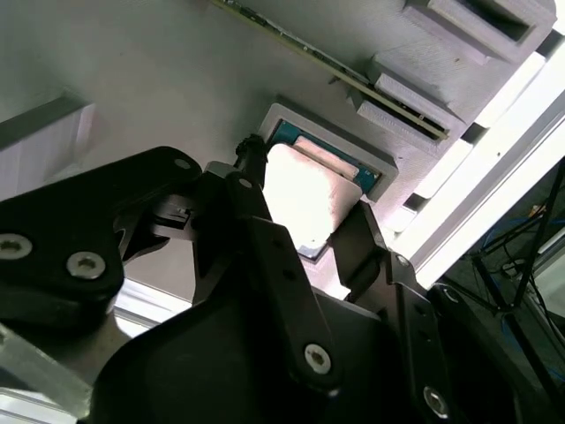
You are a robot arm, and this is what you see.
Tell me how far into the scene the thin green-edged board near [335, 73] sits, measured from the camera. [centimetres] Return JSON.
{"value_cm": 10.9}
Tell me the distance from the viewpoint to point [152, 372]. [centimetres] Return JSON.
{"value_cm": 5.6}
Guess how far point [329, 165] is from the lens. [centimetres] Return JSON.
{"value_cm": 14.3}
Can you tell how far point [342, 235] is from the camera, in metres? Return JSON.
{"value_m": 0.154}
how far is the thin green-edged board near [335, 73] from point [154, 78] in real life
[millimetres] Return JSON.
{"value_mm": 76}
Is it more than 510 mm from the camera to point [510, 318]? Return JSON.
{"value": true}
